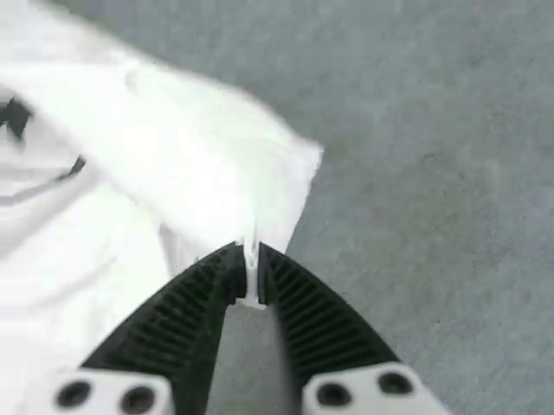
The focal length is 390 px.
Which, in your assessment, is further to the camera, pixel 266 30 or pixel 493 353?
pixel 493 353

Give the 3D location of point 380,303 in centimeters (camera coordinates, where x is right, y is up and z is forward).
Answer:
(8.0, -7.5, 29.1)

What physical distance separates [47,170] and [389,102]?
0.217 m

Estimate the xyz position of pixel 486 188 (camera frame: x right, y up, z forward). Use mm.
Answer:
(162, 10, 297)

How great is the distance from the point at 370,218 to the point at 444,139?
3.07 inches

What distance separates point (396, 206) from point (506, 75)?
0.412ft

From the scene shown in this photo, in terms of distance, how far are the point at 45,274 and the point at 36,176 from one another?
0.056 meters

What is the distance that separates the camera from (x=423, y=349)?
0.307m

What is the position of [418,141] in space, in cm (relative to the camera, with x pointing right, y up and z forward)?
(10.3, 4.3, 27.8)

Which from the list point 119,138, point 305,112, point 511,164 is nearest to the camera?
point 119,138

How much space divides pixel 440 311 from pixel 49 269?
0.273m

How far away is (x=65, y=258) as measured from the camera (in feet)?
0.750

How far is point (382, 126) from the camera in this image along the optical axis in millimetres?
270

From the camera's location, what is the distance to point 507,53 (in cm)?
28.4

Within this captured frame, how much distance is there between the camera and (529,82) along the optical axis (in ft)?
0.957

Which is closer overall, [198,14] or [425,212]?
[198,14]

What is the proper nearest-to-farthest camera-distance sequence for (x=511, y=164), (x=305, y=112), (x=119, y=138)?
1. (x=119, y=138)
2. (x=305, y=112)
3. (x=511, y=164)

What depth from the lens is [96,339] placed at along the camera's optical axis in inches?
9.19

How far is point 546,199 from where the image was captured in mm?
311

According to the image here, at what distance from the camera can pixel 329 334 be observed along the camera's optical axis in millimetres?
92

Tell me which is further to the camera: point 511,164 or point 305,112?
point 511,164

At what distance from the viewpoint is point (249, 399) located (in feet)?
0.920

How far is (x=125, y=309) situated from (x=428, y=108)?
23.9 centimetres
